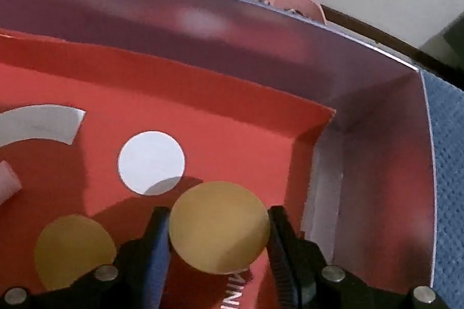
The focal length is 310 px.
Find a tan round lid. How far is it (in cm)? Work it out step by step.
Pixel: (218, 222)
Edges: (219, 182), (219, 274)
Span in the image = 274 - 182 = 92 px
Physical span ≈ 3.4 cm
Depth = focal length × physical span / span in the image = 310 × 3.4 / 92 = 11.5 cm
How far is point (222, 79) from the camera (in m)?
0.140
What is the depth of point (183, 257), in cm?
10.3
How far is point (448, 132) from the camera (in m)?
0.195
